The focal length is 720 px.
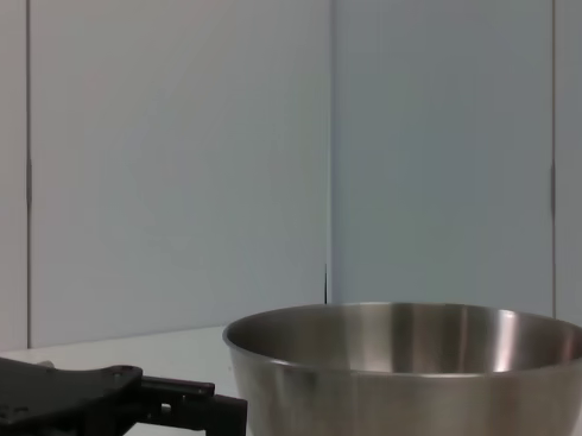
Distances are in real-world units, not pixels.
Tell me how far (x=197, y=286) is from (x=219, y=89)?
24.4cm

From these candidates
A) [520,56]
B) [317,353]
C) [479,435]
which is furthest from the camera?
[520,56]

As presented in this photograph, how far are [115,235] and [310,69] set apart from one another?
0.337 meters

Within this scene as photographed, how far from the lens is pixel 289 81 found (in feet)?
3.084

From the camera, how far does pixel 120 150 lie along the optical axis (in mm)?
830

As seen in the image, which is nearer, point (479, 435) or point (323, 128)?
point (479, 435)

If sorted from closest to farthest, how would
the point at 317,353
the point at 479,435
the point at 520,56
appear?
the point at 479,435
the point at 317,353
the point at 520,56

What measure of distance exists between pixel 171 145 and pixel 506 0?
0.411m

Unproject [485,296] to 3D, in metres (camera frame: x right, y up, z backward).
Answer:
(0.223, -0.090, -0.820)

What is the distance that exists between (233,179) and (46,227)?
22.7cm

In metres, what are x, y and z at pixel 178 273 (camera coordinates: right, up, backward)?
(-0.135, -0.067, -0.877)

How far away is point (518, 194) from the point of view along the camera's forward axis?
0.776 m

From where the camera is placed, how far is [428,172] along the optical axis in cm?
86.8

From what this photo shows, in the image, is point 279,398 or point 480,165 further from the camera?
point 480,165

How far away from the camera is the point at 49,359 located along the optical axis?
2.496ft

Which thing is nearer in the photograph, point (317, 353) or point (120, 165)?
point (317, 353)

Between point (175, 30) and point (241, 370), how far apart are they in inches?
21.21

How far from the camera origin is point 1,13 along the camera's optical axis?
0.760 m

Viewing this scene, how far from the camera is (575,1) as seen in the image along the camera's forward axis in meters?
0.699

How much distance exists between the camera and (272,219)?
3.070ft

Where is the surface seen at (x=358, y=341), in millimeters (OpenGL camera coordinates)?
(53, -97, -563)

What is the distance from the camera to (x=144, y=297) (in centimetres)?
85.8

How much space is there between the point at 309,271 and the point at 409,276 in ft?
0.466
